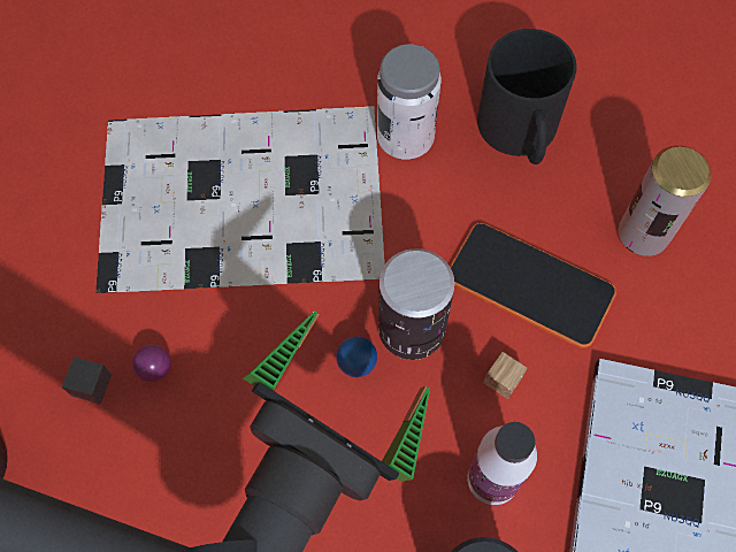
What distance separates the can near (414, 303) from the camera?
798 millimeters
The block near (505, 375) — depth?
869 millimeters
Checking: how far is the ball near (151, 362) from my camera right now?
867 millimeters
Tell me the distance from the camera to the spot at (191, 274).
943 millimeters
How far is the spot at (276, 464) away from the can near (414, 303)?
214 millimeters
